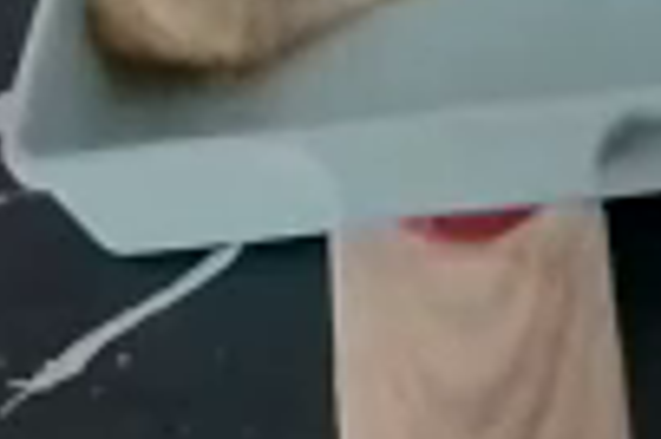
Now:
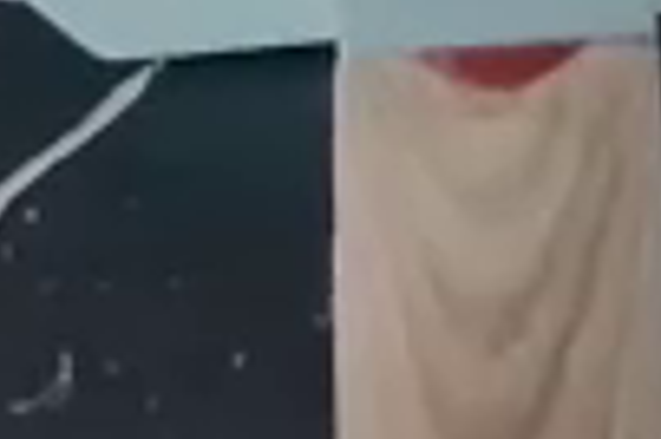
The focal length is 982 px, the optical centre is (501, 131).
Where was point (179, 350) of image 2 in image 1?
out of view
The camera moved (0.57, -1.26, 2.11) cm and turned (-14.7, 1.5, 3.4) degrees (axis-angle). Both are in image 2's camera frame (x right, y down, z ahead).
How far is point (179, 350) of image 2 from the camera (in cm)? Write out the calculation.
Same point in image 1: out of view, so can't triangulate
Depth by eye ≈ 14.6 cm
